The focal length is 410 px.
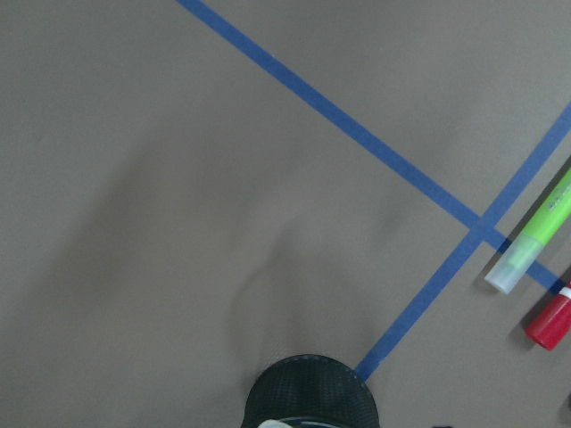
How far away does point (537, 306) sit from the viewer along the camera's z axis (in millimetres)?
251

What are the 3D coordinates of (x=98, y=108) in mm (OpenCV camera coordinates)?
(-125, -72, 277)

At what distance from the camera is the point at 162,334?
26.6 cm

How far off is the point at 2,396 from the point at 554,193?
0.374 meters

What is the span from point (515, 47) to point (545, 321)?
0.168 metres

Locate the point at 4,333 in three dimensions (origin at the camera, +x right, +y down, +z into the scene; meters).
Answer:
(-0.188, 0.078, 0.274)

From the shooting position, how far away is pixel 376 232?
0.259 metres

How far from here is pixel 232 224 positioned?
0.266m

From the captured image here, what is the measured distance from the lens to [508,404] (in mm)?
249

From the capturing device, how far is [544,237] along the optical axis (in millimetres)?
241

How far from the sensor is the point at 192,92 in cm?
27.2

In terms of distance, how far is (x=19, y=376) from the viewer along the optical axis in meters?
0.272

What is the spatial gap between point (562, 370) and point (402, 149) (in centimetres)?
16.4

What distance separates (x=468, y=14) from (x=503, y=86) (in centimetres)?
5.1

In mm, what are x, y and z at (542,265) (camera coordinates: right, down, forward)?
(157, 30, 252)

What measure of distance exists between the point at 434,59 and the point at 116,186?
221 mm

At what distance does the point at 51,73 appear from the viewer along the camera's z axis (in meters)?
0.281

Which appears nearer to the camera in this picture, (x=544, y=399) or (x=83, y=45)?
(x=544, y=399)

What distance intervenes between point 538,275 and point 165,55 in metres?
0.275
